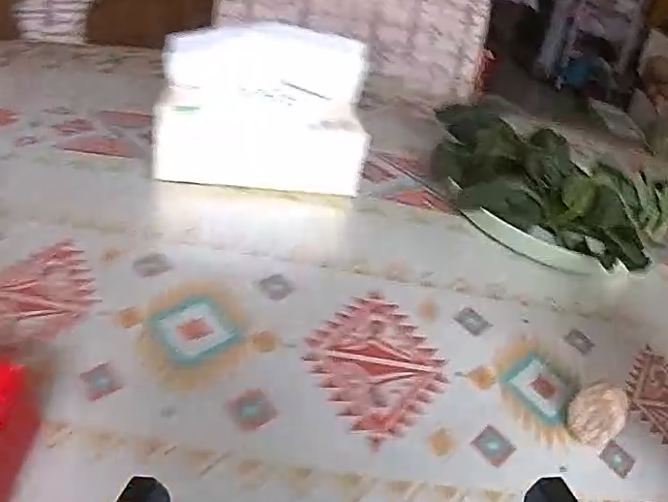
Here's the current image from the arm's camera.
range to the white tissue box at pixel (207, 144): 36.5 cm
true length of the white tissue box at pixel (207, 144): 14.1 cm
